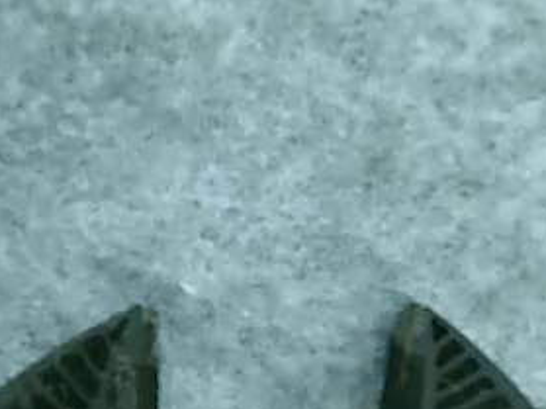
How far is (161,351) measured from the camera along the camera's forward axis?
0.118 metres

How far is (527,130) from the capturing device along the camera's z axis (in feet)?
0.402

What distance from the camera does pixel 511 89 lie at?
12.1 cm

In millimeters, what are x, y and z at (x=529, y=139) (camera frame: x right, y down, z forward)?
(35, -9, 123)

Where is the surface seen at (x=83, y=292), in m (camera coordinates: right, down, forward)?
(-0.025, 0.012, 0.116)

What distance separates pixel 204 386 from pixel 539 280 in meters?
0.049

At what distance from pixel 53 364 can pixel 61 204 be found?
2.2 cm

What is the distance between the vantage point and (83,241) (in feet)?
0.377

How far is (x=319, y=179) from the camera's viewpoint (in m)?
0.119

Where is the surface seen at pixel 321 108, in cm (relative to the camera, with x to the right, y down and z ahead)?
(0.7, -1.3, 11.7)

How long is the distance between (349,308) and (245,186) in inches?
0.87

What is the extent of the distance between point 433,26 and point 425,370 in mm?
45

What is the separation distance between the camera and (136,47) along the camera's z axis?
0.112m

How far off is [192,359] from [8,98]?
4.2 centimetres

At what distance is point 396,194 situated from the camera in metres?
0.121

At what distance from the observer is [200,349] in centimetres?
11.9

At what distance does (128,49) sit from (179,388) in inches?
1.80

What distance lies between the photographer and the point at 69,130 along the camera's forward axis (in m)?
0.112
